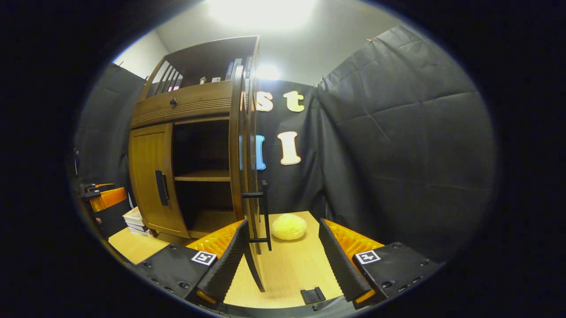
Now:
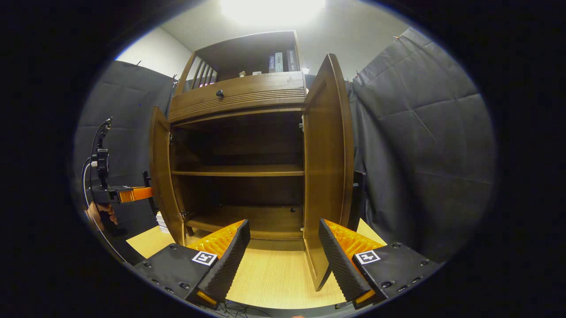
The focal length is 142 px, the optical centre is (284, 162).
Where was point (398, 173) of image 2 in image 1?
[355, 177]
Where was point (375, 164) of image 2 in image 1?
[332, 169]
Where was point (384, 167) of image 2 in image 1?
[341, 172]
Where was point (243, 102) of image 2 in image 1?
[191, 111]
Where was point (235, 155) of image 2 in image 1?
[190, 160]
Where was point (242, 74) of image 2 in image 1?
[203, 80]
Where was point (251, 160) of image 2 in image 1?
[205, 165]
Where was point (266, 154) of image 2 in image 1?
[218, 159]
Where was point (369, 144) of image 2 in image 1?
[327, 149]
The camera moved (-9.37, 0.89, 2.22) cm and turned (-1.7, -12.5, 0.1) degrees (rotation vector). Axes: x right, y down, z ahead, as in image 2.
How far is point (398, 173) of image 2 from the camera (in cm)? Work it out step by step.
In image 1: (355, 177)
Lens distortion: too large to triangulate
Depth by eye ≈ 66.9 cm
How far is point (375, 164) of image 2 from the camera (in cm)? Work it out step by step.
In image 1: (332, 169)
Lens distortion: too large to triangulate
Depth by eye ≈ 89.2 cm
